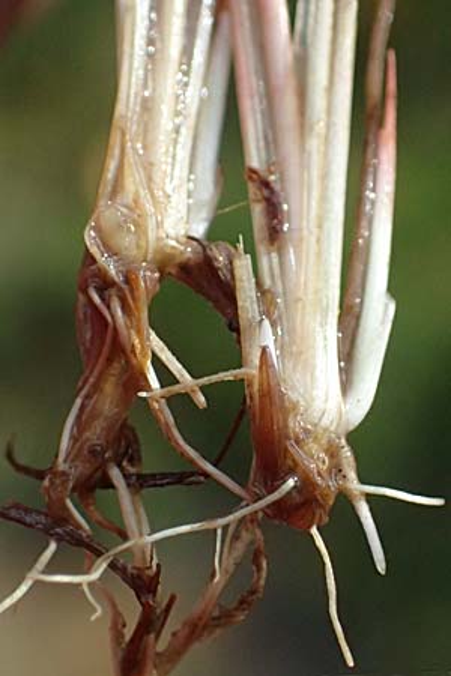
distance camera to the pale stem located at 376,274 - 80 mm
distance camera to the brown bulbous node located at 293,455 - 77 mm
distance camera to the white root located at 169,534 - 78 mm
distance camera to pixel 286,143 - 79 mm
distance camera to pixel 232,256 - 77 mm
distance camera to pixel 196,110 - 80 mm
